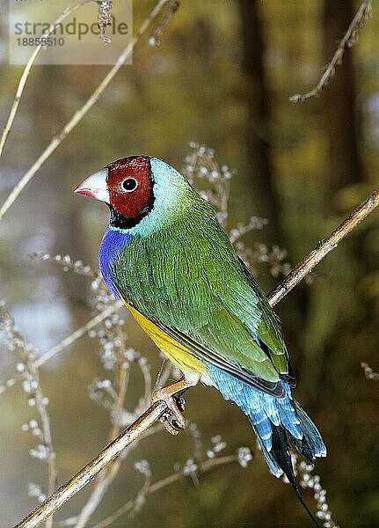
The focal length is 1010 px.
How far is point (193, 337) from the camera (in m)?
0.297
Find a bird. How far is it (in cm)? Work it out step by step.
Location: (199, 303)
Endpoints: (112, 163), (317, 524)
Size in pixels = √((317 − 112)² + (524 − 163)²) = 415 px
Real size ≈ 12.5 cm
Depth = focal length × real size / size in pixels = 1010 × 12.5 / 415 = 30.4 cm
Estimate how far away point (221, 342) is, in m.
0.295
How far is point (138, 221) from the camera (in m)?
0.310
